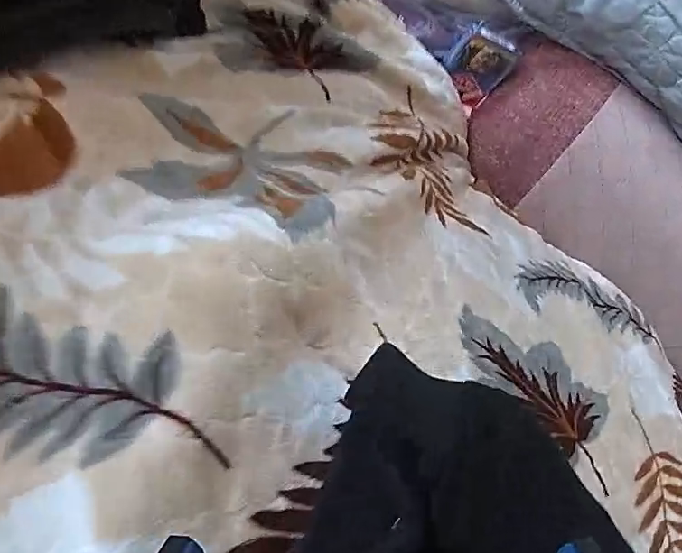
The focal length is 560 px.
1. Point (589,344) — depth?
around 0.439m
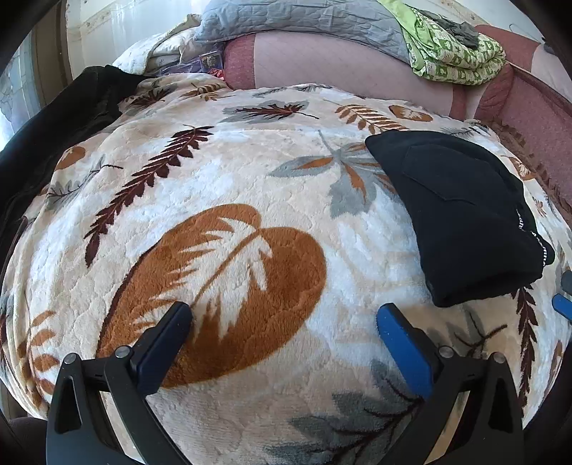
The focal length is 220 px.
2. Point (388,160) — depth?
around 0.178m
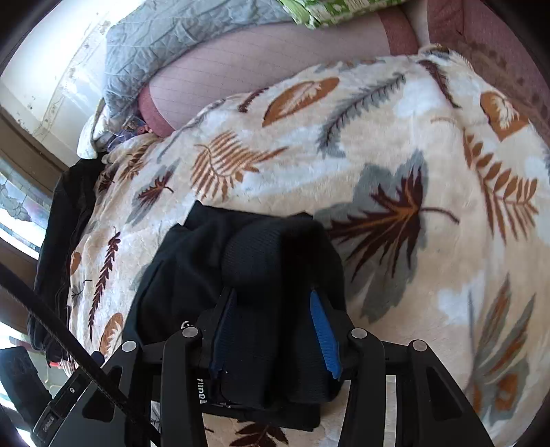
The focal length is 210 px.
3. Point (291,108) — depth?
around 0.291m
